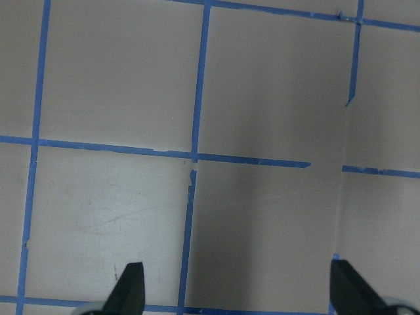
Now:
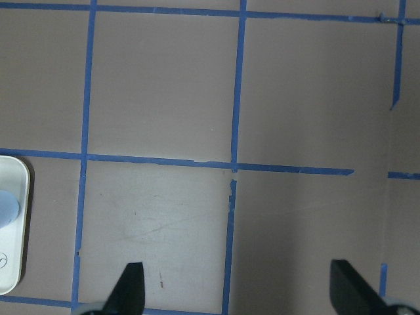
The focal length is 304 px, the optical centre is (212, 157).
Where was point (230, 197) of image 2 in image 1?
[189, 187]
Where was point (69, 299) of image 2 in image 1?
[15, 294]
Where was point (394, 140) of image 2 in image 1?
[349, 135]
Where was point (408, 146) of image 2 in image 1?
[361, 141]
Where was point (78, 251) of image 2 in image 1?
[26, 242]
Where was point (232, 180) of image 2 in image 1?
[192, 170]
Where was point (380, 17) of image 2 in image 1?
[340, 15]
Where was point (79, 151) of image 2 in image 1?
[30, 136]
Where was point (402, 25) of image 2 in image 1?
[360, 25]
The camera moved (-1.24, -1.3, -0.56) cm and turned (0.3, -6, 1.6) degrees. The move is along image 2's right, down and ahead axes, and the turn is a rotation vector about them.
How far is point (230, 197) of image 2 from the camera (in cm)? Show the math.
In image 1: (189, 187)
Lens distortion: small
Without the rotation = (189, 187) rotated by (-0.3, 6, -1.6) degrees = (222, 189)
Disparity in x = 222 − 230 = -8 px, too small to triangulate
Depth by eye ≈ 48.1 cm
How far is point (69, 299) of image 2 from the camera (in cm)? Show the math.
In image 1: (15, 294)
Lens distortion: small
Without the rotation = (15, 294) rotated by (-0.3, 6, -1.6) degrees = (61, 293)
Disparity in x = 61 − 69 = -8 px, too small to triangulate
Depth by eye ≈ 49.1 cm
